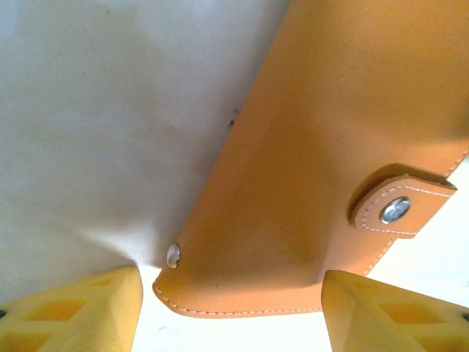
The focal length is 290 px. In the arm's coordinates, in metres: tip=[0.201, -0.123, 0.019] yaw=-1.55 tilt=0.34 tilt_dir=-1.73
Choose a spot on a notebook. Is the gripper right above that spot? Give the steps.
Notebook: at (322, 139)
Going straight down, the gripper lands at: (232, 283)
Error right in the image ≈ 0.021 m
Error up in the image ≈ 0.050 m
Image right, in the arm's axes = (cos(yaw), sin(yaw)) = (cos(-1.55), sin(-1.55)) = (0.021, -1.000)
Image up, in the arm's axes = (-sin(yaw), cos(yaw)) = (1.000, 0.021)
Move = error right · image right + error up · image up = 0.021 · (0.021, -1.000) + 0.050 · (1.000, 0.021) = (0.050, -0.020) m
Goal = tip + move = (0.201, -0.123) + (0.050, -0.020) = (0.251, -0.143) m
Length of the move = √(0.050² + (-0.020)²) = 0.054 m
Lined up (within 0.02 m)? 0.054 ≥ 0.02, so no
